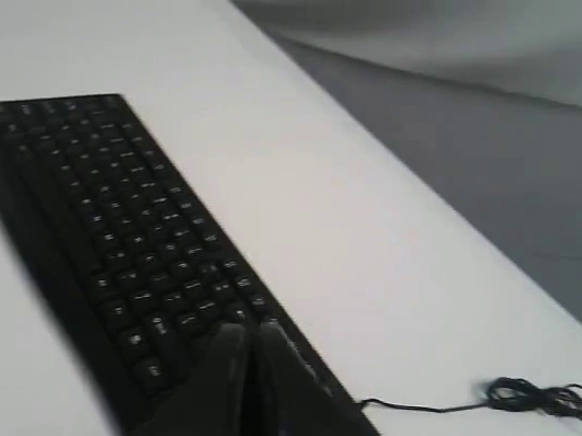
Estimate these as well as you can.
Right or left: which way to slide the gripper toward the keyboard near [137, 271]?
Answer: Left, I think.
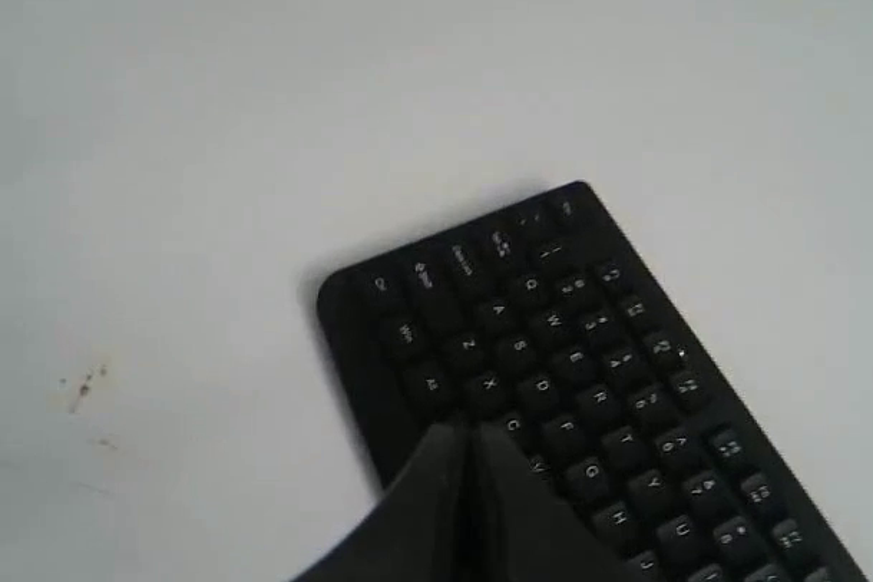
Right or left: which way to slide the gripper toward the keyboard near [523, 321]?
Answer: Right, I think.
